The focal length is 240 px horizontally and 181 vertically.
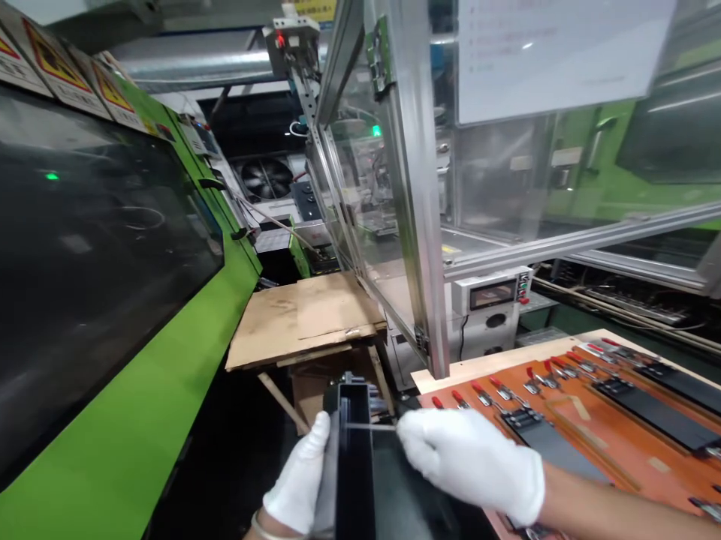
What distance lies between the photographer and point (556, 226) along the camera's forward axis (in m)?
2.029

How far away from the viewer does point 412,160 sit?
0.232 meters

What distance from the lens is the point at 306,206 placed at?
13.810 feet

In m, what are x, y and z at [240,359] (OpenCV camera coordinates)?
(-0.350, 0.344, 0.681)

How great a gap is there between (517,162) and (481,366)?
1.000 metres

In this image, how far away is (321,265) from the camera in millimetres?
3690

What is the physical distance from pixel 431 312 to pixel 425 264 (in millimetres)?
105

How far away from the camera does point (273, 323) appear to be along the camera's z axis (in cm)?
82.4

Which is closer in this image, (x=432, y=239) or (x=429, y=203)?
(x=429, y=203)

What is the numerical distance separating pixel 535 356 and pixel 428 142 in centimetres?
105.2

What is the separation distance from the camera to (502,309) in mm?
1148

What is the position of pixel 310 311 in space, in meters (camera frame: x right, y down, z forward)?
(-0.183, 0.199, 0.856)

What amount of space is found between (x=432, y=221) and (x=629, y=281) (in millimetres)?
2204

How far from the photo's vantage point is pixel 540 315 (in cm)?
150.6

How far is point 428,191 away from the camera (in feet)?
0.820

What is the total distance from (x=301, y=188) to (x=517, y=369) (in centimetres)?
428.9

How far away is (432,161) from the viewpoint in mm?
235

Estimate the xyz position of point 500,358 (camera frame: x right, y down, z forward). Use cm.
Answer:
(52.5, 44.4, 89.8)

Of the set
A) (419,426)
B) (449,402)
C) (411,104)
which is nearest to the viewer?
(411,104)

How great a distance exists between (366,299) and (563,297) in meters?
2.103

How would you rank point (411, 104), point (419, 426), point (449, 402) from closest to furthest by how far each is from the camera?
point (411, 104), point (419, 426), point (449, 402)

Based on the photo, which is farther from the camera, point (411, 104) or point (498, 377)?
point (498, 377)

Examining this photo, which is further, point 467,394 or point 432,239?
point 467,394
